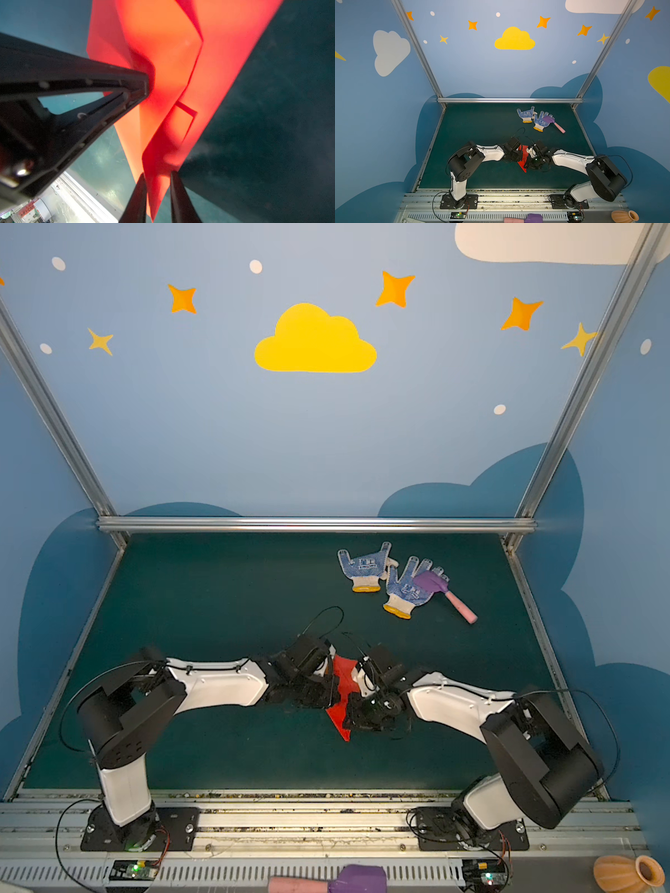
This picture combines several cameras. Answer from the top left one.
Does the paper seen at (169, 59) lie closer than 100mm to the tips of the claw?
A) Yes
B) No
A
